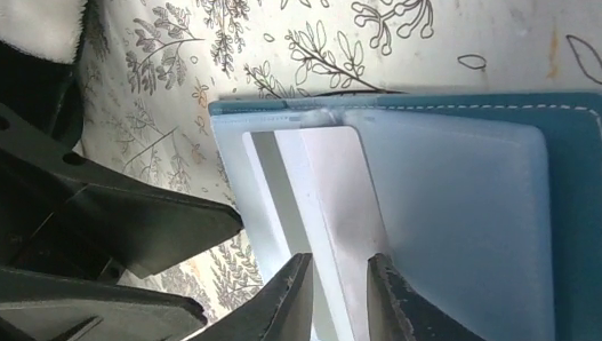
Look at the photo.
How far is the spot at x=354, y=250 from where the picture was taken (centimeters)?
~15.6 cm
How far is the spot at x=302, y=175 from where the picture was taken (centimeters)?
~16.3 cm
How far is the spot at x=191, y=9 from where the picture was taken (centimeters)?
~19.8 cm
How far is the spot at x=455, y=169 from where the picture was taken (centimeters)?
~11.1 cm
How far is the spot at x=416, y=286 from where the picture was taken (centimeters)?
~13.8 cm
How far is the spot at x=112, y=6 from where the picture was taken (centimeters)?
~26.9 cm
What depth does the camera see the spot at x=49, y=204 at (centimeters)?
~22.6 cm
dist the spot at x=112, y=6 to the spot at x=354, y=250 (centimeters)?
~19.5 cm
